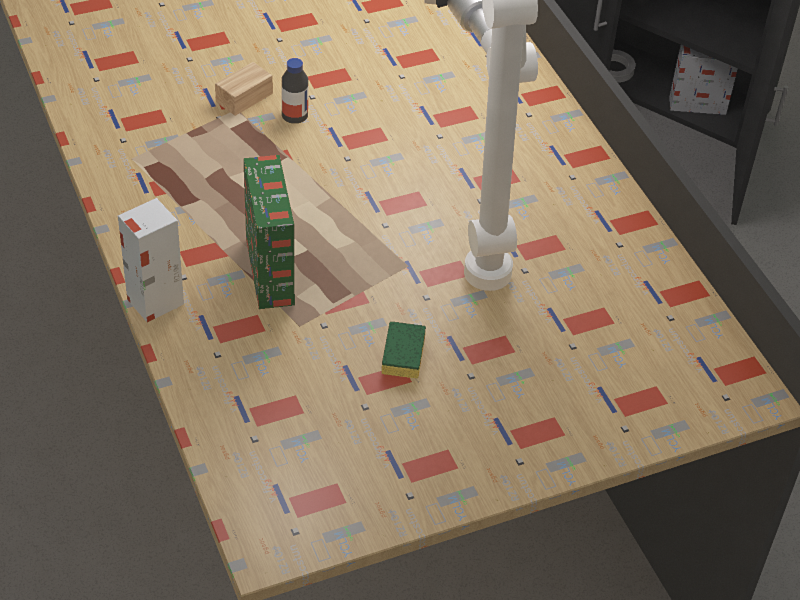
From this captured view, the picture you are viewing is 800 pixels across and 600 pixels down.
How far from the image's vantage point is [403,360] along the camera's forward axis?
8.690ft

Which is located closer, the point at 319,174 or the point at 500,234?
the point at 500,234

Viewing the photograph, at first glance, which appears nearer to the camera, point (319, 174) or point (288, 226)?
point (288, 226)

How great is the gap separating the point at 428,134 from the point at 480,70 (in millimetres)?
224

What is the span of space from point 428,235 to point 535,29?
1.994 ft

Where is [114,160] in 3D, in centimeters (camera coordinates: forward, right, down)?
(298.7, -52.7, -25.8)

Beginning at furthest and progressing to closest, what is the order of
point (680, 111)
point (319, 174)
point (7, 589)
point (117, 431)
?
point (680, 111), point (117, 431), point (7, 589), point (319, 174)

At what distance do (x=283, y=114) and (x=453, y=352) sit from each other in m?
0.66

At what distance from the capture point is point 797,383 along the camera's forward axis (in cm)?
264.8

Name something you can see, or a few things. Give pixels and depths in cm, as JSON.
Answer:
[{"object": "bottle", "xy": [294, 92], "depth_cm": 302.3}]

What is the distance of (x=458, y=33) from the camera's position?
329.1cm

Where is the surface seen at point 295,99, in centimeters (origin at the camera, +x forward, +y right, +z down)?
(303.6, -19.6, -37.6)

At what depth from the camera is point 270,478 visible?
8.236 feet

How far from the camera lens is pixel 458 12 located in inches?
107.22

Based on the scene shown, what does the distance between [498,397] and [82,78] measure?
3.598 ft

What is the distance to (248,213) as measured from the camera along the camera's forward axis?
2741 mm

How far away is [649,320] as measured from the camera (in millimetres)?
2774

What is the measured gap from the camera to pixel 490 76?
2.54m
